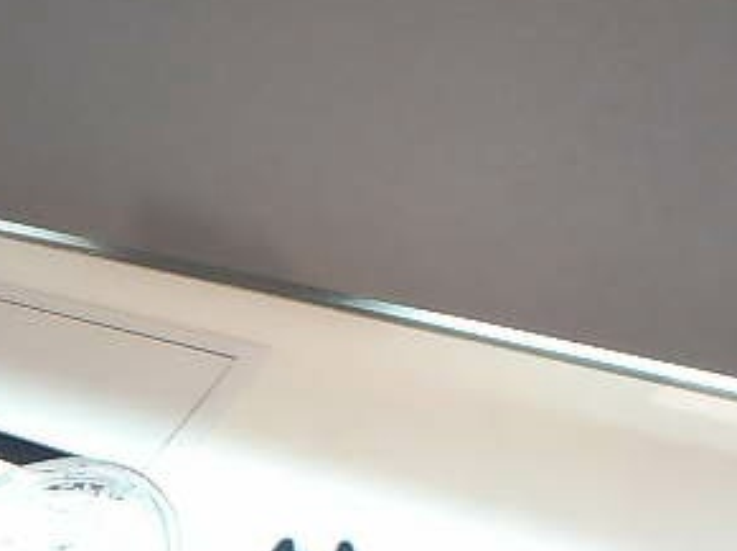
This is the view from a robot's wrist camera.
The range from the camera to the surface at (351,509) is 508 millimeters.
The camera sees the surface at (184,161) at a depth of 583 millimeters.
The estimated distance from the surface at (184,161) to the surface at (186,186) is 17 millimeters.
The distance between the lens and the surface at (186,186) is 596 millimeters.
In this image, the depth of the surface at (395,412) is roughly 548 millimeters.
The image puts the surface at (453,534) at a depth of 489 millimeters.
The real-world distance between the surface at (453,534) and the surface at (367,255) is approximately 142 millimeters.
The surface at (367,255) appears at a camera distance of 564 millimeters.
